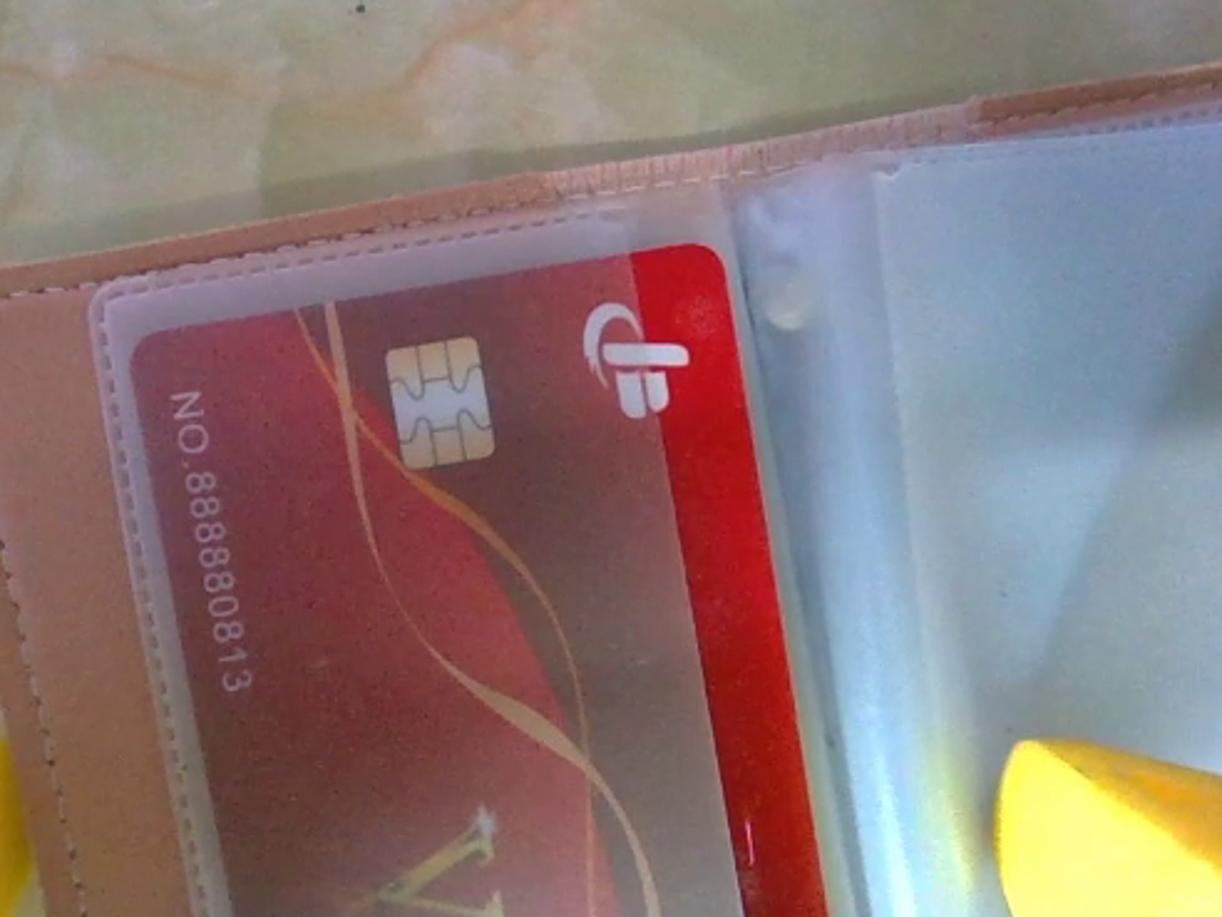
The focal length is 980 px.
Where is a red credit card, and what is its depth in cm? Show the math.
Location: (465, 595)
Edges: (169, 723), (780, 627)
Span in pixels = √((780 − 169)² + (723 − 627)²) = 618 px
Real span ≈ 5.7 cm
Depth = focal length × real span ÷ span in pixels = 980 × 5.7 ÷ 618 = 9.0 cm
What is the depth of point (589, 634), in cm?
9.0
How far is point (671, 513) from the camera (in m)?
0.090
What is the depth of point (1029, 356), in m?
0.092
